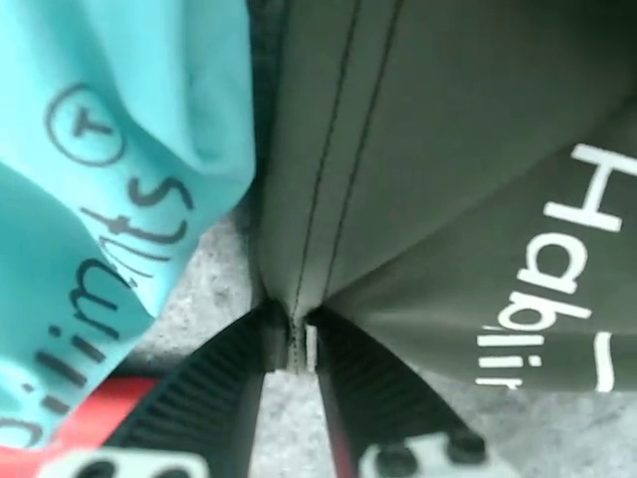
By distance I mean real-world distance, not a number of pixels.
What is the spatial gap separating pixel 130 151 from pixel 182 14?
0.088 feet

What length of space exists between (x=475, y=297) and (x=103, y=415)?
12.0 cm

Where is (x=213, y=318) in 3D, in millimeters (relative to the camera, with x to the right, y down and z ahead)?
(-28, 24, 132)

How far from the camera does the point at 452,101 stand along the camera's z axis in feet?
0.320

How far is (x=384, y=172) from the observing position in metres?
0.107

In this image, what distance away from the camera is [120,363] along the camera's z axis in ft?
0.463

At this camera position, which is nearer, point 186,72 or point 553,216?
point 186,72

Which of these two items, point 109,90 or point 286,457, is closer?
point 109,90

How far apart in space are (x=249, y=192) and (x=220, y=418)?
1.92 inches

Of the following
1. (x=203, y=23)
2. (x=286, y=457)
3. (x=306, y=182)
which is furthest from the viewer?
(x=286, y=457)

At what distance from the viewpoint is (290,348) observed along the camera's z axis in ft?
0.429

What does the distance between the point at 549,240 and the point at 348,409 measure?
7.0 cm

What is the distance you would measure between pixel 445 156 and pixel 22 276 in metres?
0.098

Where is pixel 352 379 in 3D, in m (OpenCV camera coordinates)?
(0.010, 0.032, 0.099)

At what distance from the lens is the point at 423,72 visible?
0.093m

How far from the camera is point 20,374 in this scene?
0.100 m

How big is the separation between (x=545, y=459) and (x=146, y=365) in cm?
16.6

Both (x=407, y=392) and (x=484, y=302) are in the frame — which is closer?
(x=407, y=392)

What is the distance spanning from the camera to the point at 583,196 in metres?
0.111

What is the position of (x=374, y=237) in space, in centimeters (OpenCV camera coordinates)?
(1.7, 0.1, 11.8)

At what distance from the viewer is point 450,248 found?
0.121m

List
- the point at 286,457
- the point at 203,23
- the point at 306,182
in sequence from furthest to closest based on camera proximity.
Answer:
1. the point at 286,457
2. the point at 306,182
3. the point at 203,23

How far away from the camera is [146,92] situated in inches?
3.16
